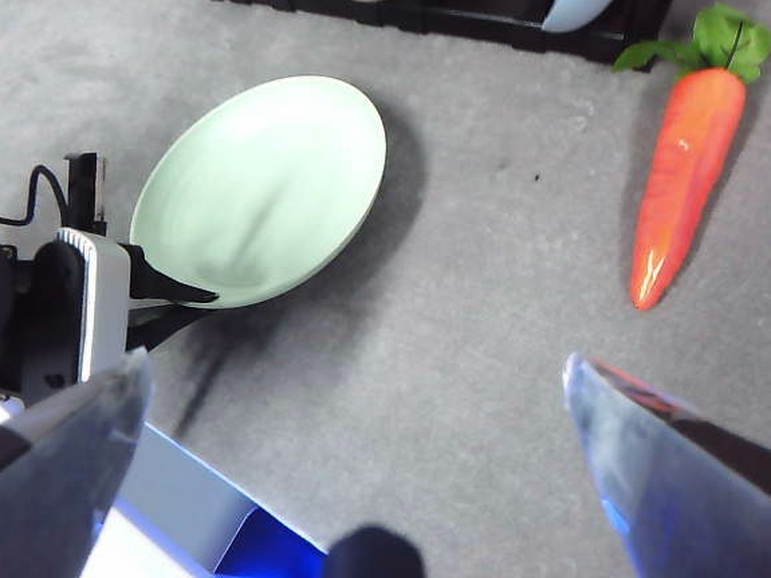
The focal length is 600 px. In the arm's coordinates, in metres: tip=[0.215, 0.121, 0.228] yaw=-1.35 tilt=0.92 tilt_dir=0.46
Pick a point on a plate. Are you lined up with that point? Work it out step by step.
Plate: pixel (266, 191)
Spot straight below the gripper: (479, 502)
Gap right in the picture ≈ -0.139 m
Gap up in the picture ≈ 0.218 m
Picture right, in the arm's axes = (cos(yaw), sin(yaw)) = (cos(-1.35), sin(-1.35)) = (0.219, -0.976)
Picture up, in the arm's axes = (-sin(yaw), cos(yaw)) = (0.976, 0.219)
Move = gap right × picture right + gap up × picture up = -0.139 × (0.219, -0.976) + 0.218 × (0.976, 0.219) = (0.182, 0.183) m
Target = tip + move = (0.215, 0.121) + (0.182, 0.183) = (0.397, 0.304) m
Distance to move = √(0.182² + 0.183²) = 0.258 m
Lined up (within 0.02 m)? 0.258 ≥ 0.02, so no
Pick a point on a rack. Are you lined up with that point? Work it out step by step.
Rack: pixel (460, 8)
Spot straight below the gripper: (479, 502)
Gap right in the picture ≈ 0.018 m (measured in the arm's xy plane; from this camera angle, the point appears left of the landing spot)
Gap up in the picture ≈ 0.326 m
Picture right, in the arm's axes = (cos(yaw), sin(yaw)) = (cos(-1.35), sin(-1.35)) = (0.219, -0.976)
Picture up, in the arm's axes = (-sin(yaw), cos(yaw)) = (0.976, 0.219)
Move = gap right × picture right + gap up × picture up = 0.018 × (0.219, -0.976) + 0.326 × (0.976, 0.219) = (0.322, 0.054) m
Target = tip + move = (0.215, 0.121) + (0.322, 0.054) = (0.537, 0.175) m
Distance to move = √(0.322² + 0.054²) = 0.326 m
Lined up (within 0.02 m)? 0.326 ≥ 0.02, so no
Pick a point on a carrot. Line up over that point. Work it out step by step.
Carrot: pixel (681, 176)
Spot straight below the gripper: (479, 502)
Gap right in the picture ≈ 0.125 m
Gap up in the picture ≈ 0.153 m
Picture right, in the arm's axes = (cos(yaw), sin(yaw)) = (cos(-1.35), sin(-1.35)) = (0.219, -0.976)
Picture up, in the arm's axes = (-sin(yaw), cos(yaw)) = (0.976, 0.219)
Move = gap right × picture right + gap up × picture up = 0.125 × (0.219, -0.976) + 0.153 × (0.976, 0.219) = (0.177, -0.088) m
Target = tip + move = (0.215, 0.121) + (0.177, -0.088) = (0.392, 0.033) m
Distance to move = √(0.177² + (-0.088)²) = 0.198 m
Already lined up (within 0.02 m)? 0.198 ≥ 0.02, so no
